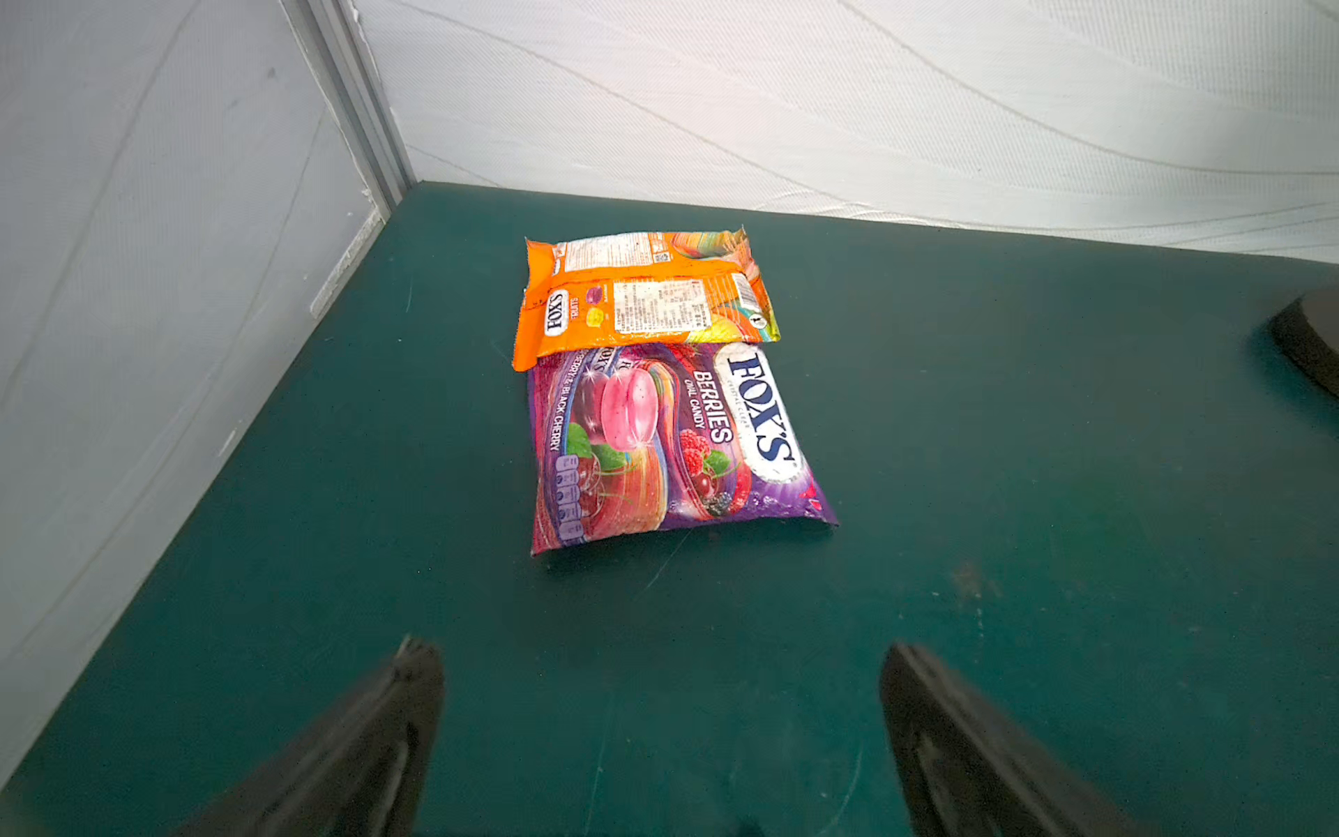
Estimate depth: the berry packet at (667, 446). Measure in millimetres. Around 241 mm.
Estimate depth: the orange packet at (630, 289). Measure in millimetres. Around 307 mm.
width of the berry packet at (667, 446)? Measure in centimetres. Around 13.6 cm.
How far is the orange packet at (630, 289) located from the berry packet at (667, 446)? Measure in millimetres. Around 115 mm.
